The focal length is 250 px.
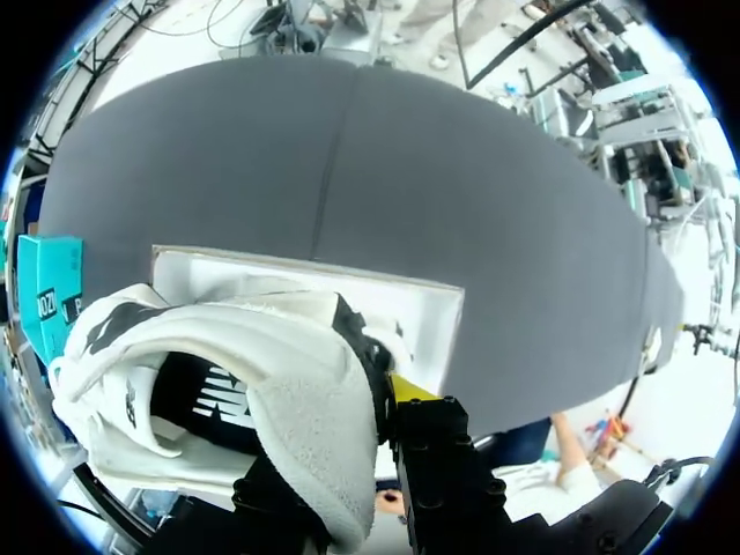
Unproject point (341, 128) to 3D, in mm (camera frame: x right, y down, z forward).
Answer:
(-45, -235, 317)

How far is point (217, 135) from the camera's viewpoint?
287 millimetres

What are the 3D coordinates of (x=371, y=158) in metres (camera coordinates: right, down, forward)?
(0.001, -0.184, 0.328)

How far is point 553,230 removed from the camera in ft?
1.275

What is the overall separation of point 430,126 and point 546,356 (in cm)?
51.4

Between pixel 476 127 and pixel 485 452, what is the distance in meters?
0.998

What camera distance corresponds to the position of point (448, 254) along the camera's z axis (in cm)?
35.8

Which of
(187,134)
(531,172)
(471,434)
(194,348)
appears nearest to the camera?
(194,348)

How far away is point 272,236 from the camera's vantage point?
31.9cm

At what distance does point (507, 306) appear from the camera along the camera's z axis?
15.14 inches

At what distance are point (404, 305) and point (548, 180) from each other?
1.341ft

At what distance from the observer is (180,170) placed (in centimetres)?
28.2

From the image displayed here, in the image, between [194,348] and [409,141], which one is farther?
[409,141]

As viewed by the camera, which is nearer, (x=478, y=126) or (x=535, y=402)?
(x=478, y=126)

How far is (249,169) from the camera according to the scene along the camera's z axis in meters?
0.303

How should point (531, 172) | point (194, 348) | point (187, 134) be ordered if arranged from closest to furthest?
1. point (194, 348)
2. point (187, 134)
3. point (531, 172)

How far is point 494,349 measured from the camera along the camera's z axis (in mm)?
390

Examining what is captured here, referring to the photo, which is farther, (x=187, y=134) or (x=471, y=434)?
(x=471, y=434)

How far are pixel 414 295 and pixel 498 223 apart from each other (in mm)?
196

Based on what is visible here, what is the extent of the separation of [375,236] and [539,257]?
1.054 feet

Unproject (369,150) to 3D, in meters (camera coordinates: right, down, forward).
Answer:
(-0.002, -0.197, 0.326)

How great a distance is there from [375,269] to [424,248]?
0.081m

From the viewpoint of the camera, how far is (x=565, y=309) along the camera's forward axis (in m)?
0.412
